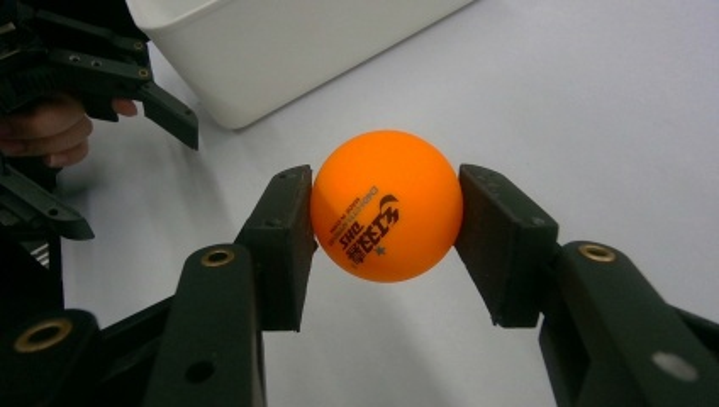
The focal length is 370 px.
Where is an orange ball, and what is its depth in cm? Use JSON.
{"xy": [385, 200], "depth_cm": 8.8}
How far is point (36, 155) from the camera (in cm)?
23.2
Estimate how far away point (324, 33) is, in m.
0.263
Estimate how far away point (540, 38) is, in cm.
28.0
